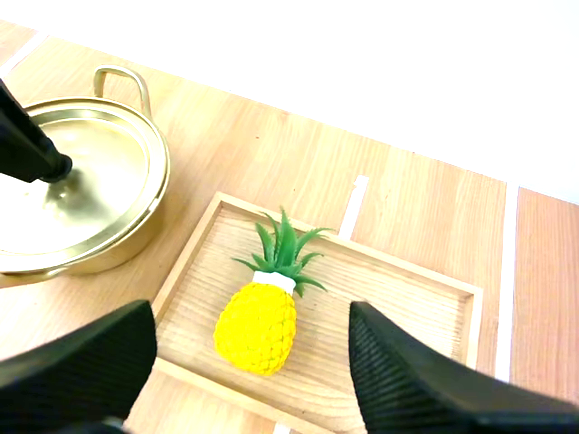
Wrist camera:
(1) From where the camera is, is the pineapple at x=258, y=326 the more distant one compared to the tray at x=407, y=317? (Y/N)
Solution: N
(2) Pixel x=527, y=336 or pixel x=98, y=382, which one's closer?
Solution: pixel x=98, y=382
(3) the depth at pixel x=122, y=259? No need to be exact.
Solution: 306 mm
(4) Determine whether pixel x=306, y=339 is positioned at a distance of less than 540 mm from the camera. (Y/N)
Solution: Y
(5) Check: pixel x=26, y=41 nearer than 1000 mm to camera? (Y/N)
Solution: Y
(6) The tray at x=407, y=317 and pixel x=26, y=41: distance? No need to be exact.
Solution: 557 mm
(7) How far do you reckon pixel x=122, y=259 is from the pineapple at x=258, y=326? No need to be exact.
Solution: 148 mm
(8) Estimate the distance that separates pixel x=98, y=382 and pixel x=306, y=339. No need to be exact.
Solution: 227 mm
